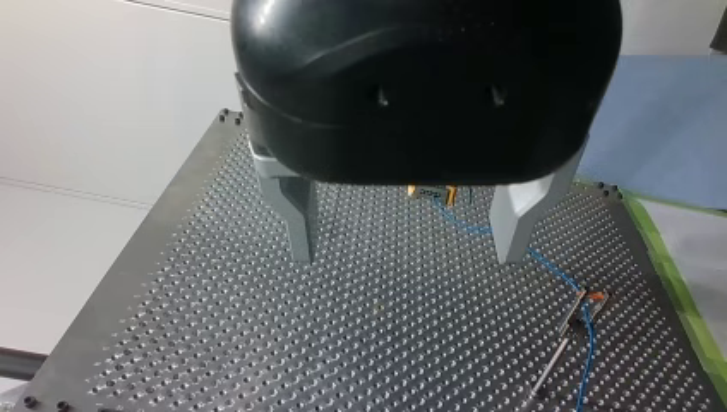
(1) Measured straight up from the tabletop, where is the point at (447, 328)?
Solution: 0.000 m.
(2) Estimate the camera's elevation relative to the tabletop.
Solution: 0.482 m.
